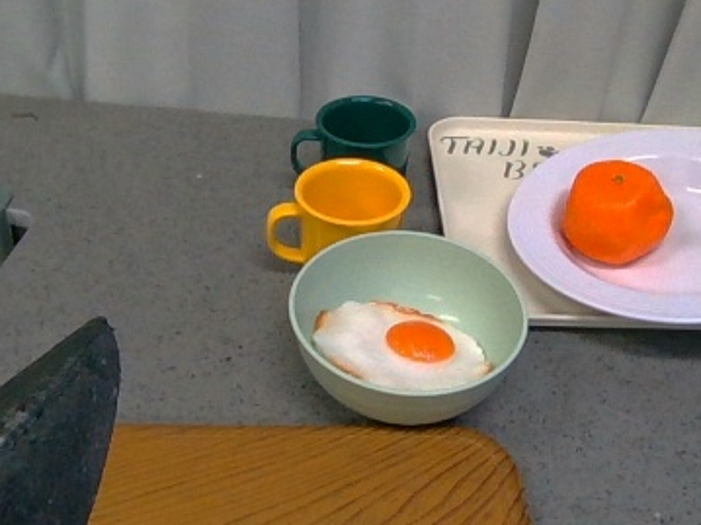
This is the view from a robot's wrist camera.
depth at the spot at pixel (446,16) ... 25.6 inches
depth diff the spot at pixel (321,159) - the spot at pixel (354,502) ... 8.1 inches
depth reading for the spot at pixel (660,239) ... 21.4 inches
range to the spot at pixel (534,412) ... 18.0 inches
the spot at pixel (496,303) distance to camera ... 18.3 inches
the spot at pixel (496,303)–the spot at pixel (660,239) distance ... 6.2 inches
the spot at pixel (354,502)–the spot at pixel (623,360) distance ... 8.3 inches
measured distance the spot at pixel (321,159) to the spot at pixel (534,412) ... 9.9 inches
